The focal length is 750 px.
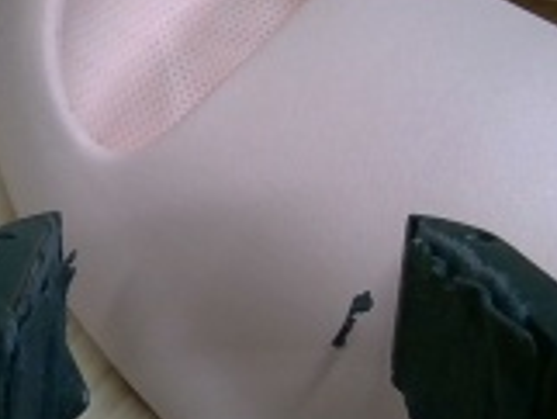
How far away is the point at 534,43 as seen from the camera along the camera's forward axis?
0.472ft

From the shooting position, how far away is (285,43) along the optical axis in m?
0.143

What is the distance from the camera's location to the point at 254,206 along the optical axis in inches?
5.18

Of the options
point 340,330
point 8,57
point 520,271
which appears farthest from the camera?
point 8,57

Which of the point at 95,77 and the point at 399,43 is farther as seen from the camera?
the point at 95,77

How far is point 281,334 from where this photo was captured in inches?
5.16

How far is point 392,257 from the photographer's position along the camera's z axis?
0.122 m

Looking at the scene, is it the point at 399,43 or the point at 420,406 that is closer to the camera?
the point at 420,406

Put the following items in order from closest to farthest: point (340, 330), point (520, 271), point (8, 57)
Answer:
point (520, 271) → point (340, 330) → point (8, 57)

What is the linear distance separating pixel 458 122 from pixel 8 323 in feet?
0.283

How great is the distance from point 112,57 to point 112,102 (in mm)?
11

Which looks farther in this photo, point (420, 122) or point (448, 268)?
point (420, 122)

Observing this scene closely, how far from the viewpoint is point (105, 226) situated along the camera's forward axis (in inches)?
5.52

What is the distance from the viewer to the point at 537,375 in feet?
0.256

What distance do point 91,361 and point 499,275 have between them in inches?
3.82

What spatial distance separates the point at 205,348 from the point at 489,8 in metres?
0.082

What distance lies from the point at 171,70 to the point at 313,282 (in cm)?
7.1

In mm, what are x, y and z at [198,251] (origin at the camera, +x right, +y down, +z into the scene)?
(-14, 7, 134)

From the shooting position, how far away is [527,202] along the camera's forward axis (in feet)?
0.412

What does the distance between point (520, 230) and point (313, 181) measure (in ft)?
0.109

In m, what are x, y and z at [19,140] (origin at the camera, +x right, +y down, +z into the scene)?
(-0.053, -0.014, 0.149)

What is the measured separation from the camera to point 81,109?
15.8 cm

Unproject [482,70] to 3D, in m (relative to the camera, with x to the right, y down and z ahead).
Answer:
(0.034, -0.024, 0.138)
